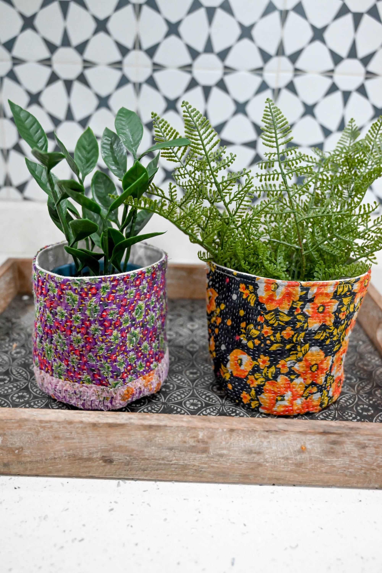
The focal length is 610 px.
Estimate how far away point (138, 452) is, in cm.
57.7
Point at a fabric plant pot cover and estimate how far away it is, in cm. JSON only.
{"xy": [100, 330], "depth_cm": 59.1}
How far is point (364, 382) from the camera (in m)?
0.71
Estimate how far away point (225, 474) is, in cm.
58.1
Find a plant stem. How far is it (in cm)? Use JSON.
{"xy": [288, 192], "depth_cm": 57.7}
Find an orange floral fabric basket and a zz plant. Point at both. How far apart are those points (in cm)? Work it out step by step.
Orange floral fabric basket: at (280, 338), depth ≈ 59.6 cm
Zz plant: at (103, 190), depth ≈ 64.8 cm
Offset across the image ≈ 23.9 cm
Depth offset = 64.8 − 59.6 = 5.2 cm
Distance = √(offset across the image² + depth offset²) = √(23.9² + 5.2²) = 24.5 cm
